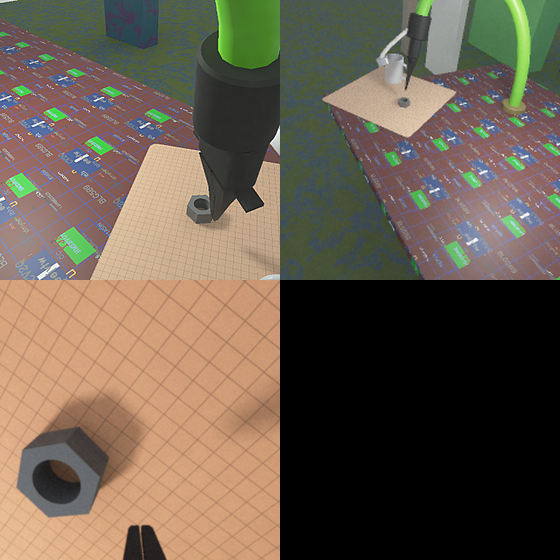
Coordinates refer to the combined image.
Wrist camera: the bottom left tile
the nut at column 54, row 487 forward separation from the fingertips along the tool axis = 1.4 inches
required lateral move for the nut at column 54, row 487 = left
